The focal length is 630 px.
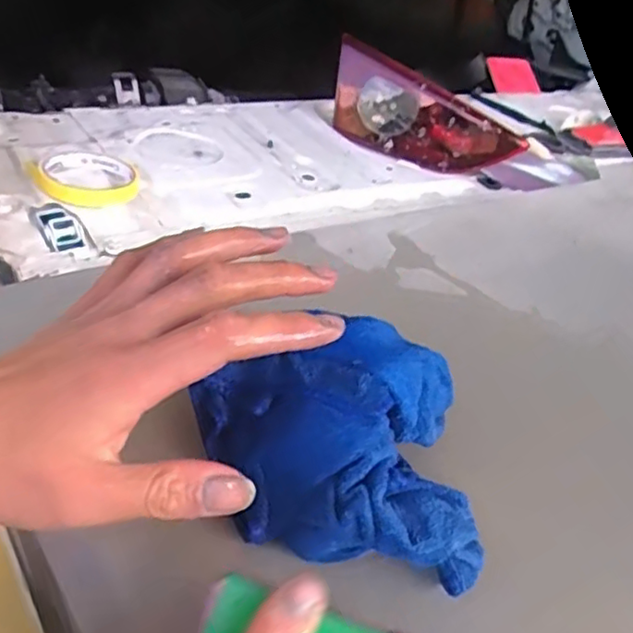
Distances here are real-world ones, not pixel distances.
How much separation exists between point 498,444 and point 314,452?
0.473 ft

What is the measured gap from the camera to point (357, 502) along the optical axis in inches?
9.64

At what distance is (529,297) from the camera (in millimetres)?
470

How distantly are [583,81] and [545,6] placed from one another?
0.185 m

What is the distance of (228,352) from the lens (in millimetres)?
240

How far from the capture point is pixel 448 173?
80.4 cm

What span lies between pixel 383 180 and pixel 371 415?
0.525 m

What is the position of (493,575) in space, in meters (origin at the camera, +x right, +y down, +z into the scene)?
(0.080, 0.117, 0.288)

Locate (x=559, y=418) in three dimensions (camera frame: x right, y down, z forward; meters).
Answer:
(0.145, 0.061, 0.380)

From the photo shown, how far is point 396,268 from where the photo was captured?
48.7 centimetres

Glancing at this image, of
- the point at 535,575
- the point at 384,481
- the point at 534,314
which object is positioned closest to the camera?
the point at 384,481

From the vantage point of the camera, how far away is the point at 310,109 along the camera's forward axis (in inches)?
35.60

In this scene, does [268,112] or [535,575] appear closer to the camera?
[535,575]

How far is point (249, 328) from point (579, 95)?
4.005 ft

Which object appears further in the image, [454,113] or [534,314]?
[454,113]

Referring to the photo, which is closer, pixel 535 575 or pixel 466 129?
pixel 535 575

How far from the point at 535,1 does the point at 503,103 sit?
0.392 metres

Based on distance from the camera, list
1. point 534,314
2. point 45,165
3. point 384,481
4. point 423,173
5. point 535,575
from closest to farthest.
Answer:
1. point 384,481
2. point 535,575
3. point 534,314
4. point 45,165
5. point 423,173

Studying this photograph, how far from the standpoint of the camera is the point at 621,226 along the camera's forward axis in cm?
59.2

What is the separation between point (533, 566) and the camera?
0.298m

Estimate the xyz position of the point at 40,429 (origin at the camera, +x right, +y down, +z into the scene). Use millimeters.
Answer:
(-101, 41, 231)

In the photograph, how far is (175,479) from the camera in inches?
9.42

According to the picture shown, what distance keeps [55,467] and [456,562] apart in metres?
0.159
